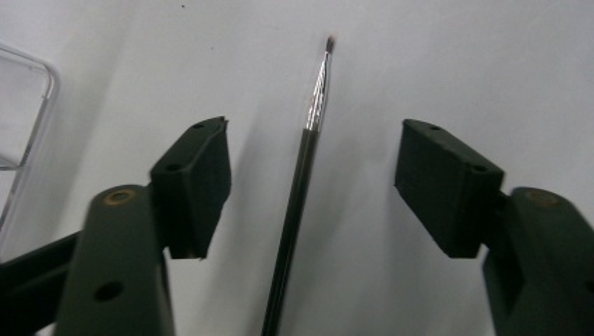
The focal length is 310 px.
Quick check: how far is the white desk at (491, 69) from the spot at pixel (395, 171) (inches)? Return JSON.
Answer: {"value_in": 2.1}
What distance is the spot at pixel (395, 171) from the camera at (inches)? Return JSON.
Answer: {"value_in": 4.7}
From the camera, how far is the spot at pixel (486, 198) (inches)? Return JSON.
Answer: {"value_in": 3.0}
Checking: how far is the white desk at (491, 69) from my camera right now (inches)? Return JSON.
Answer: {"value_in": 4.6}
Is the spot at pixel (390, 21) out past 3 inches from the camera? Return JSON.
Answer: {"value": true}
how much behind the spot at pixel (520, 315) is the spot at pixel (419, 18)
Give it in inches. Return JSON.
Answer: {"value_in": 2.3}
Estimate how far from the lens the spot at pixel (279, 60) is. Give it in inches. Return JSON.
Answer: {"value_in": 4.8}
